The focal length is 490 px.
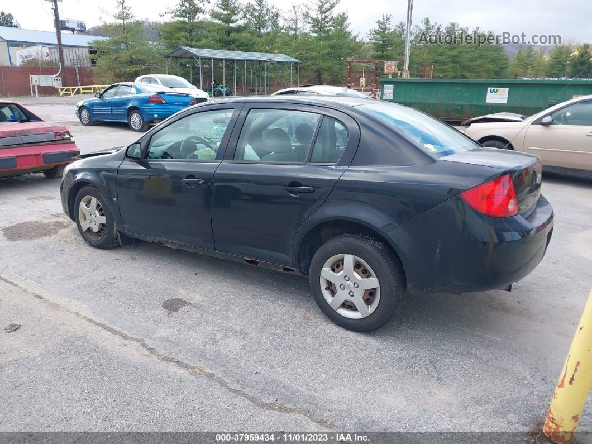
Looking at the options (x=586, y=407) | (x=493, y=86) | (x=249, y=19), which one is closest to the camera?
(x=586, y=407)

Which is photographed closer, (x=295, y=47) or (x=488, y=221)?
(x=488, y=221)

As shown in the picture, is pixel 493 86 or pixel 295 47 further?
pixel 295 47

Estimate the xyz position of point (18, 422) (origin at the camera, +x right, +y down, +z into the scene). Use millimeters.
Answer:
(-1497, 1080, 2633)

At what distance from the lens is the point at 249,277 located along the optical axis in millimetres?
4566

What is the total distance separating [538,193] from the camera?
3621 millimetres

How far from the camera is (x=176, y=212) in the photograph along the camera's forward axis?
4.36 metres

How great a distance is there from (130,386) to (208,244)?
1.56m

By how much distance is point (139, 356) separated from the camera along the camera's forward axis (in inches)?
127

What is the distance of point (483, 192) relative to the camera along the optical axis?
3.04 m

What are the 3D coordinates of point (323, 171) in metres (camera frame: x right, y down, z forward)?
(0.20, -0.37, 3.54)

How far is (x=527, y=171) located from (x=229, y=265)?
9.19 feet

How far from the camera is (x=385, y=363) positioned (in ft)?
10.4

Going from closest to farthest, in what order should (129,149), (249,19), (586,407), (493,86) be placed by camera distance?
(586,407) < (129,149) < (493,86) < (249,19)

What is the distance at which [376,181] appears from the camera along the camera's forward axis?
3.29 metres

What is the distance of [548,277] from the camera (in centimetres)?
453

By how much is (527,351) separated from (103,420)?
2703 mm

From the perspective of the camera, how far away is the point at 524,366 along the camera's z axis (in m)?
3.14

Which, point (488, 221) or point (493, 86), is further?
point (493, 86)

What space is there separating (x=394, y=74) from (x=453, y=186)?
34446 millimetres

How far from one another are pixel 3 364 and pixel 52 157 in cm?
552

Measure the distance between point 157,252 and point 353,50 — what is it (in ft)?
150

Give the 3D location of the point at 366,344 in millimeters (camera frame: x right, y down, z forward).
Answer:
(486, 853, 3391)
